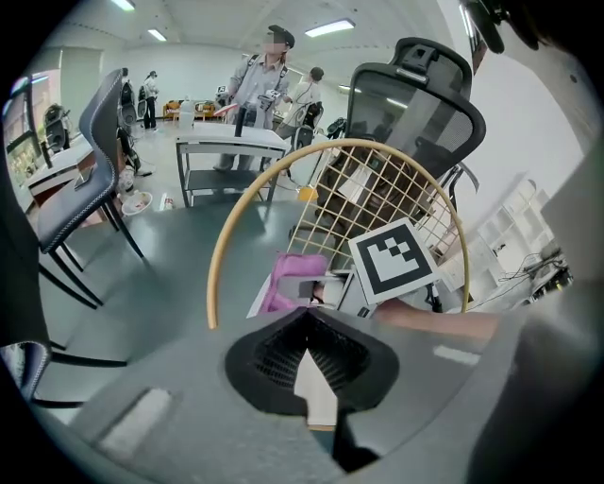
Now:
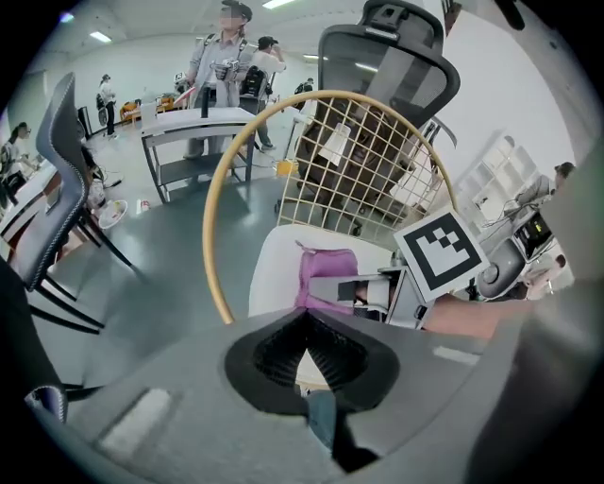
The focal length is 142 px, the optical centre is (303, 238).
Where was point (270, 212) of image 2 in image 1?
[284, 235]
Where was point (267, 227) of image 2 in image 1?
[279, 249]
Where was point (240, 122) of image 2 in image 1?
[270, 146]
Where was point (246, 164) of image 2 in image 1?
[271, 185]
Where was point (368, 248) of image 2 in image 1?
hidden
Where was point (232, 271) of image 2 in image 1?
[236, 286]
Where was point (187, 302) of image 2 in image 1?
[187, 304]
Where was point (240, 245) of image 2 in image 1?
[249, 262]
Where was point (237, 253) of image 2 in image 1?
[244, 269]
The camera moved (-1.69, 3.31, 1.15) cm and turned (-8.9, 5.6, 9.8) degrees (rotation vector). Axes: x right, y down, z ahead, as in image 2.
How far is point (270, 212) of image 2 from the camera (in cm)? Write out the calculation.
Same point in image 1: (284, 235)
Lens distortion: small
Without the rotation = (284, 235) rotated by (8.9, -5.6, -9.8) degrees = (267, 217)
Shift in y = 217 − 212 = 5 px, too small to triangulate
Estimated depth ≈ 91.1 cm
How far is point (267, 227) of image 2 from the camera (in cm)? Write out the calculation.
Same point in image 1: (279, 249)
Lens distortion: small
Without the rotation = (279, 249) rotated by (8.9, -5.6, -9.8) degrees = (265, 232)
Shift in y = 232 − 227 = 5 px, too small to triangulate
Estimated depth ≈ 82.6 cm
